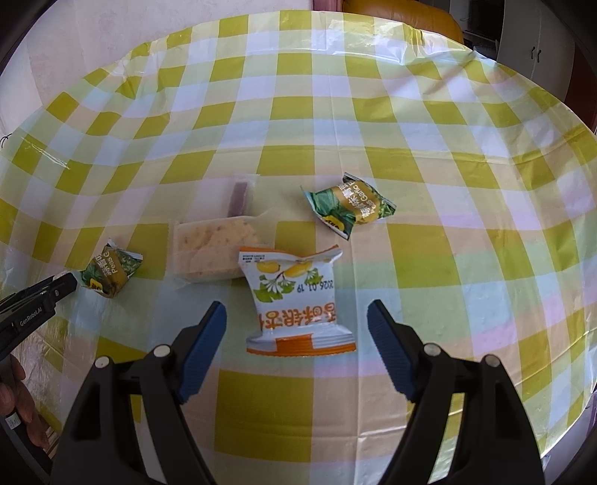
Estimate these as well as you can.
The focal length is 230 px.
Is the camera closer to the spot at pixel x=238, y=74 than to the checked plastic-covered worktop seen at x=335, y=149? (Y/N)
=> N
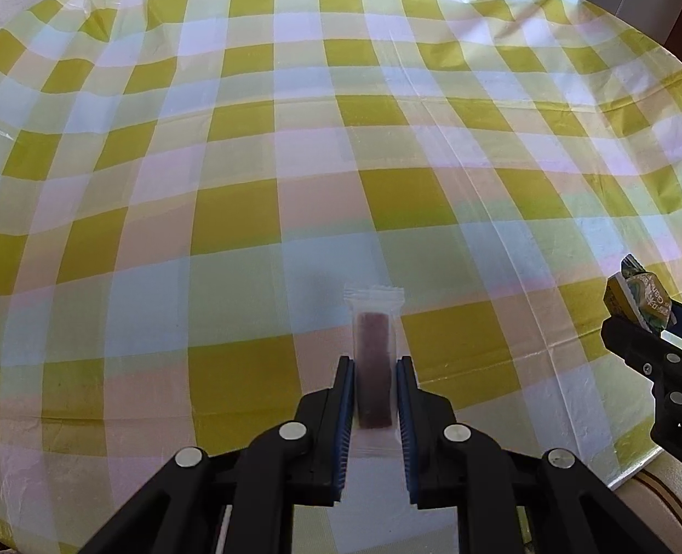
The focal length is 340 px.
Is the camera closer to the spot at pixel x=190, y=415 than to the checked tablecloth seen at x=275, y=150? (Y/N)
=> Y
